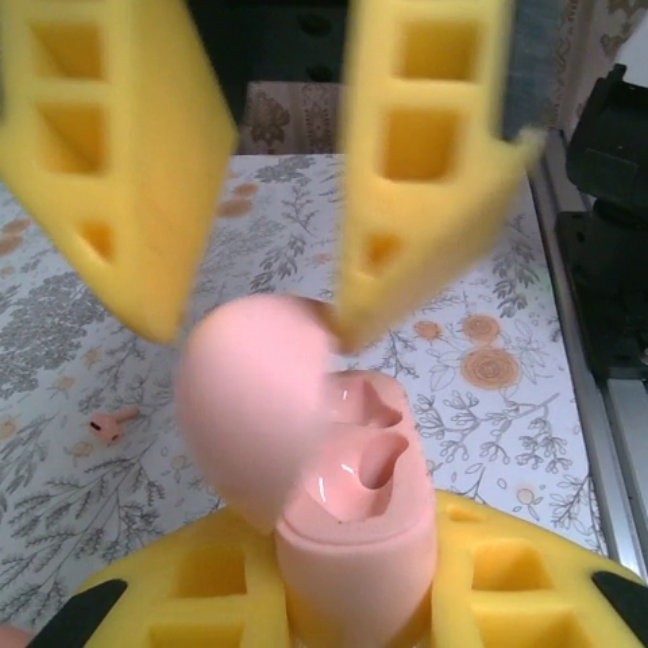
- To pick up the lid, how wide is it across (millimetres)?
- ~18 millimetres
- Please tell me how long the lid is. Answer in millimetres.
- ~29 millimetres
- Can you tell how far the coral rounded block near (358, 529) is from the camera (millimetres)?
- ~58 millimetres
